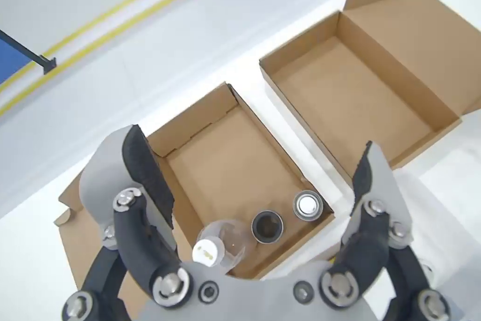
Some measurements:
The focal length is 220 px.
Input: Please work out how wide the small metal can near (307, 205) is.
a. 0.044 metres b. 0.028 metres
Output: a
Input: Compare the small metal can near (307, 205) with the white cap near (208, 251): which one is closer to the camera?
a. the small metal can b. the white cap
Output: b
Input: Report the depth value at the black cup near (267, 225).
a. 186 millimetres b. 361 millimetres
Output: b
